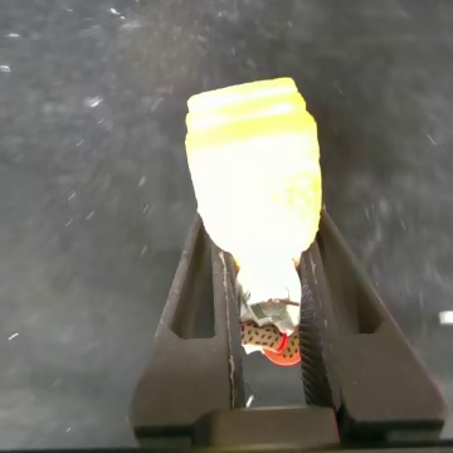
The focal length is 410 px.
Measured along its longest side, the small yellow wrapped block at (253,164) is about 49 mm.
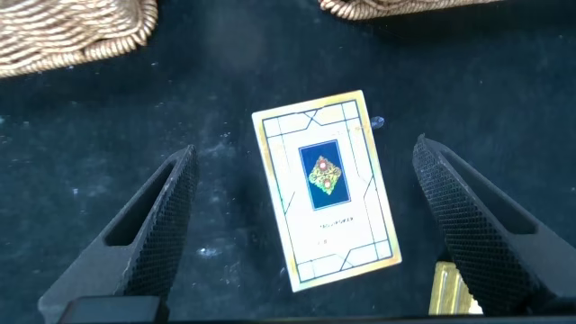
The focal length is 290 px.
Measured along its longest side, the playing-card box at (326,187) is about 97 mm.
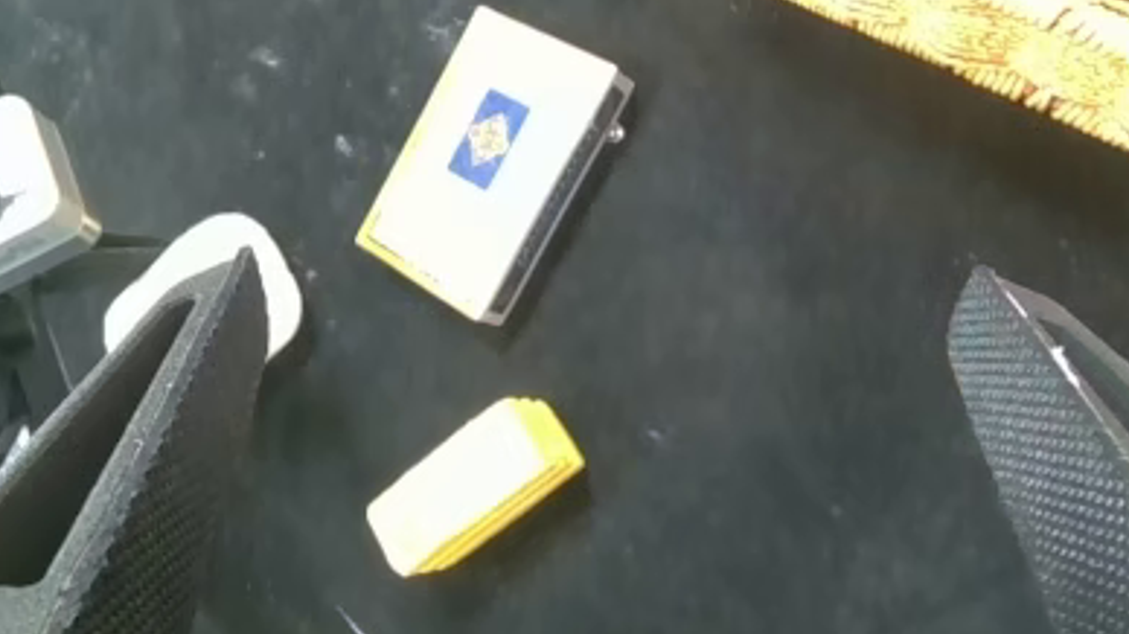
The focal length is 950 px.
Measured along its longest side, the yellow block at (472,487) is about 72 mm.
